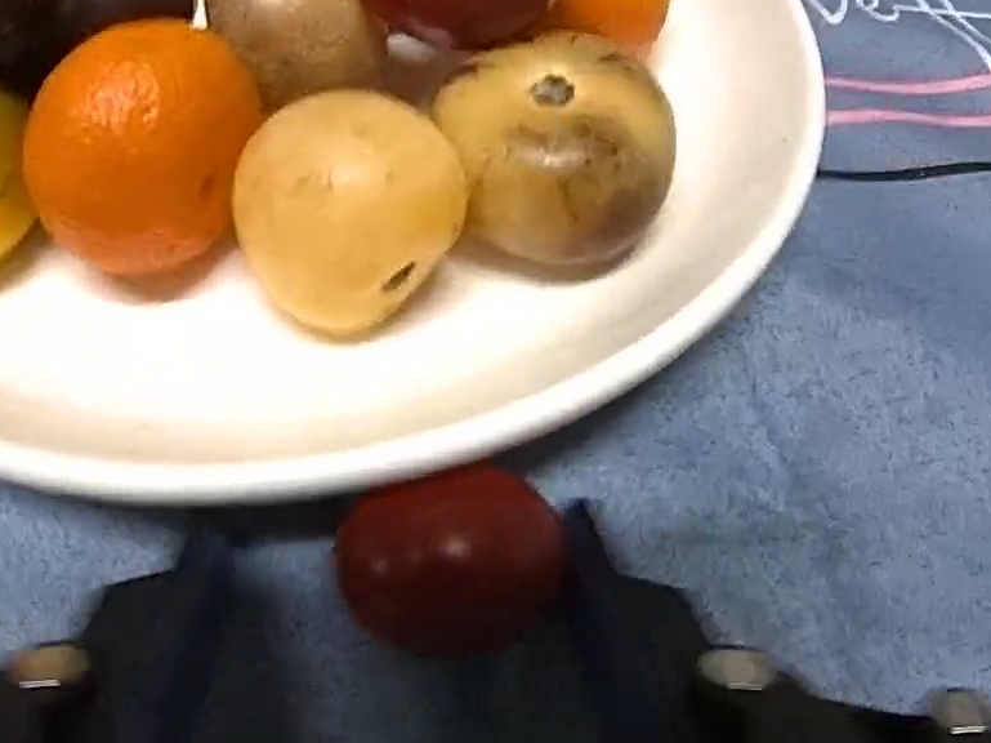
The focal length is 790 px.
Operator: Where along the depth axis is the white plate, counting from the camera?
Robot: 0.132 m
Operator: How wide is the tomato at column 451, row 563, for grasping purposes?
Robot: 0.031 m
